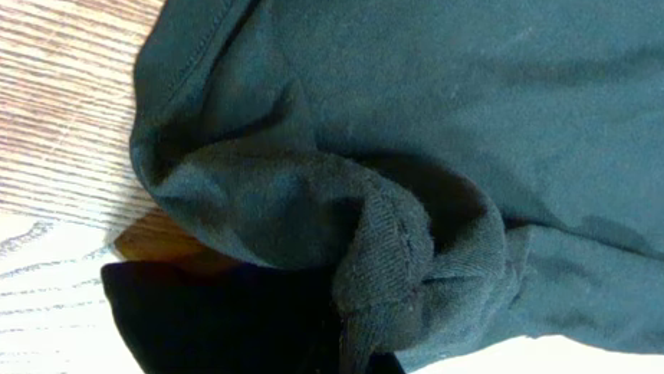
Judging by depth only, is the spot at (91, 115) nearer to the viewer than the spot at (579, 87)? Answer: Yes
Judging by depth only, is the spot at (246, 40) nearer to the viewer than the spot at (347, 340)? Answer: No
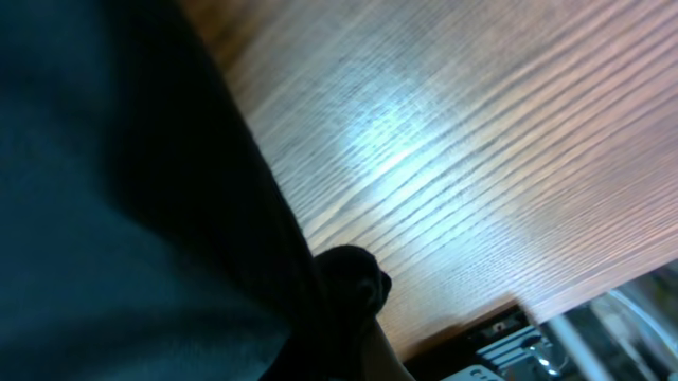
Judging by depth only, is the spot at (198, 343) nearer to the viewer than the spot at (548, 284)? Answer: Yes
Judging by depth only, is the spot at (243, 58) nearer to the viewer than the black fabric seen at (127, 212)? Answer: Yes
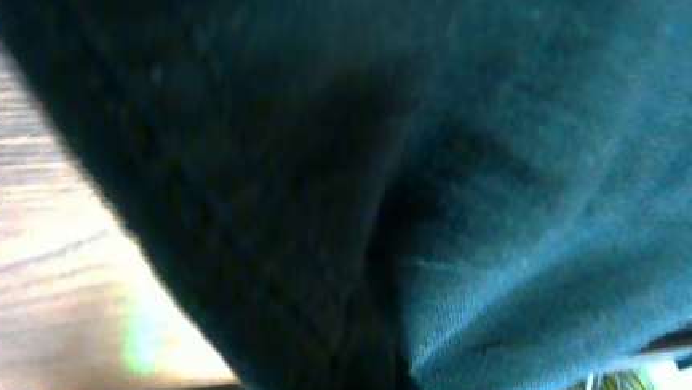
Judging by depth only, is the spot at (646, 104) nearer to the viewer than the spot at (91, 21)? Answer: No
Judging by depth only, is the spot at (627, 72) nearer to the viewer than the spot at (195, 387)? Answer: Yes
